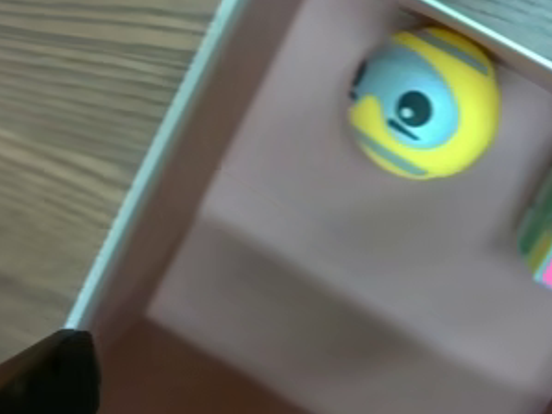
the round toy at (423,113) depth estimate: 8.2 inches
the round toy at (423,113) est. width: 2.1 inches
